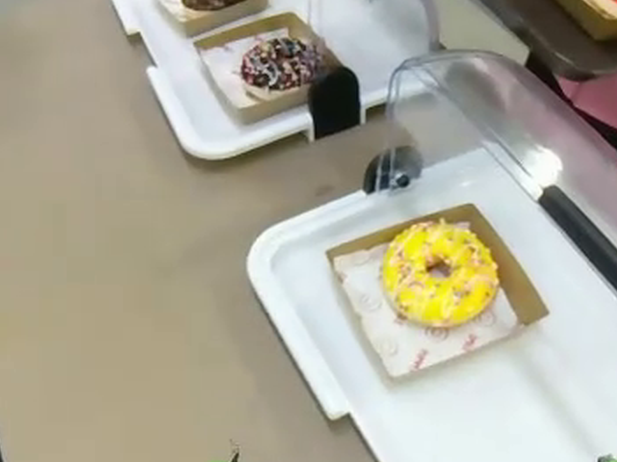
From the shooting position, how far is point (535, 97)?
1.376 feet

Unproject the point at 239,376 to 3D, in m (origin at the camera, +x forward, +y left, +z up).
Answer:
(0.493, 0.056, -0.114)

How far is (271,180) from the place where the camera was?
0.624m

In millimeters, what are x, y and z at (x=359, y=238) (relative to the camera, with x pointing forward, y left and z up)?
(529, -42, -6)

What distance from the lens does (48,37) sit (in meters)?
0.822

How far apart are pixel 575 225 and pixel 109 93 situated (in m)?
0.579

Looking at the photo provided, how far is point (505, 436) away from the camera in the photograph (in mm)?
441

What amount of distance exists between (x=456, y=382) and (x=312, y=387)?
11.3cm

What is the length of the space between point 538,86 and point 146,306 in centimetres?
36.5

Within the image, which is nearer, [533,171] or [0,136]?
[533,171]

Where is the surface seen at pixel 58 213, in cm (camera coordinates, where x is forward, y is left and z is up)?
(61.3, 25.4, 2.2)

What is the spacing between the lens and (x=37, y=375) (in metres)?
0.502

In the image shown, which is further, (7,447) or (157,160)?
(157,160)

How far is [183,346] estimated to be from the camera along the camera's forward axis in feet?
1.681

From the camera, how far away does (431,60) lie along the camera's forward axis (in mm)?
444

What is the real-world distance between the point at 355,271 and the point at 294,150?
0.168 metres

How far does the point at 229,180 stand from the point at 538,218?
0.989 ft

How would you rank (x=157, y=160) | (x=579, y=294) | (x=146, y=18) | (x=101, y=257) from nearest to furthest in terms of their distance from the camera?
(x=579, y=294)
(x=101, y=257)
(x=157, y=160)
(x=146, y=18)

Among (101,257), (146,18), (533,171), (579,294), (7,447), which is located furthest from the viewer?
(146,18)

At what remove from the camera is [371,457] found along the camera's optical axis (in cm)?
44.4

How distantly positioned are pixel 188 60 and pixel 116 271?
29.8 cm

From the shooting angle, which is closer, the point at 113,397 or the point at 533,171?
the point at 533,171

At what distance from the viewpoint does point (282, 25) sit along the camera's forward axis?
0.748 meters
